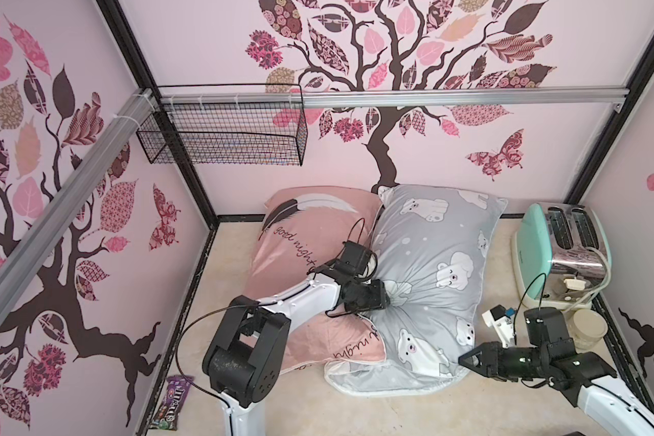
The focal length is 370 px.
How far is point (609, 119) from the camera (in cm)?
101.4
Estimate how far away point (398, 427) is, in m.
0.826
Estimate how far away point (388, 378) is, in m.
0.885
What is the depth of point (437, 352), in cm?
79.4
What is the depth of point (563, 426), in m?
0.829
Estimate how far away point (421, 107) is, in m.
1.005
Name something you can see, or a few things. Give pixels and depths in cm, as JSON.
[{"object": "black wire basket", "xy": [257, 135], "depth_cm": 81.9}, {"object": "cream ceramic cup", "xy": [586, 321], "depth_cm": 91.2}, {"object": "mint green chrome toaster", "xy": [565, 249], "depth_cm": 89.5}]
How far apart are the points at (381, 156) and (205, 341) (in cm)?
71.7
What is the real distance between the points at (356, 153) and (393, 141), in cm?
11.6
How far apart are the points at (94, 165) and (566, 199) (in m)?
1.281
